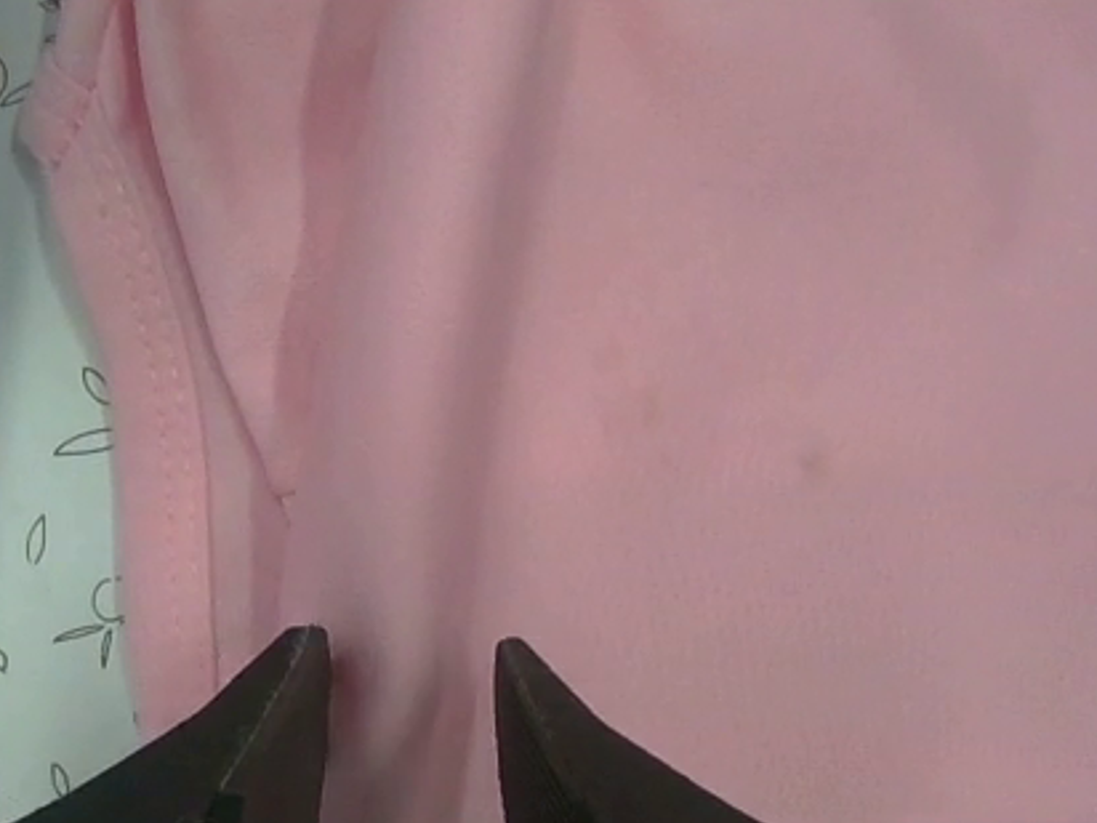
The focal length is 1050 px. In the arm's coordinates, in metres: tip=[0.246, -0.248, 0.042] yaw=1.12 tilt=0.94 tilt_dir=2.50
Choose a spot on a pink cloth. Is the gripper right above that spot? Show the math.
Pink cloth: at (637, 278)
Spot straight below the gripper: (394, 652)
Gap right in the picture ≈ 0.045 m
Gap up in the picture ≈ 0.062 m
Picture right, in the arm's axes = (cos(yaw), sin(yaw)) = (cos(1.12), sin(1.12)) = (0.436, 0.900)
Picture up, in the arm's axes = (-sin(yaw), cos(yaw)) = (-0.900, 0.436)
Move = gap right × picture right + gap up × picture up = 0.045 × (0.436, 0.900) + 0.062 × (-0.900, 0.436) = (-0.036, 0.068) m
New position = tip + move = (0.246, -0.248) + (-0.036, 0.068) = (0.210, -0.180) m
Distance to move = √((-0.036)² + 0.068²) = 0.077 m
Lined up (within 0.02 m)? 0.077 ≥ 0.02, so no
